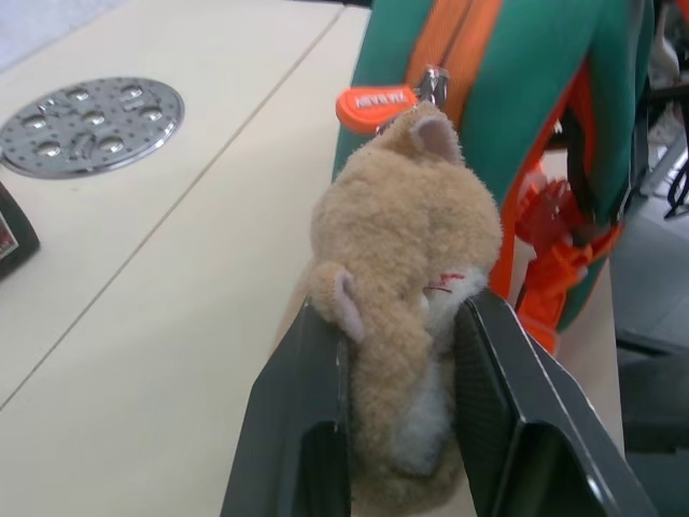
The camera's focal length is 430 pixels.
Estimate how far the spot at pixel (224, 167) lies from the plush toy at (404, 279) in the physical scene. 38.9cm.
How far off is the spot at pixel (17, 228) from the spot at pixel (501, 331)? 40.6cm.
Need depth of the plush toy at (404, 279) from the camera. 7.9cm.
